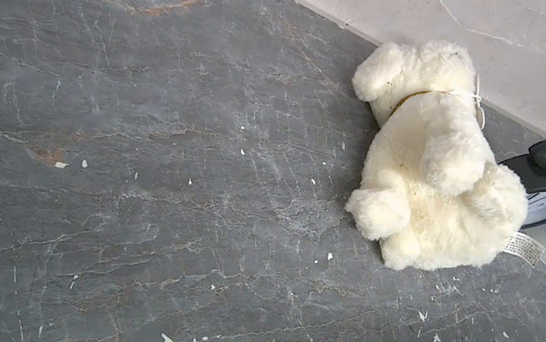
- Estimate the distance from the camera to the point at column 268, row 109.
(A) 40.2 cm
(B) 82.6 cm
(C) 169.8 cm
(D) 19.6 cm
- (A) 40.2 cm
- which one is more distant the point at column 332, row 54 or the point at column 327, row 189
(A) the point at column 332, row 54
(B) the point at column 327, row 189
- (A) the point at column 332, row 54
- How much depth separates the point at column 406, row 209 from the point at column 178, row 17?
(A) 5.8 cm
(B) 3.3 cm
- (A) 5.8 cm
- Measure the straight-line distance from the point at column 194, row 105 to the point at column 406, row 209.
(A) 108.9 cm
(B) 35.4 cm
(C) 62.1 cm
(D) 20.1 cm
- (D) 20.1 cm
